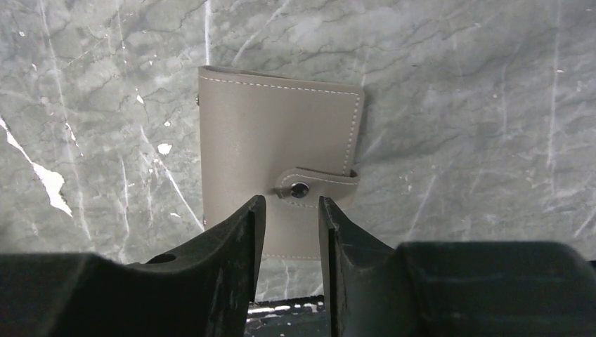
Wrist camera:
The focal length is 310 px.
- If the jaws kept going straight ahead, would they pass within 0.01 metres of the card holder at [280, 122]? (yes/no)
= no
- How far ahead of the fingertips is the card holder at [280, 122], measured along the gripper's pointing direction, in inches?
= 1.3
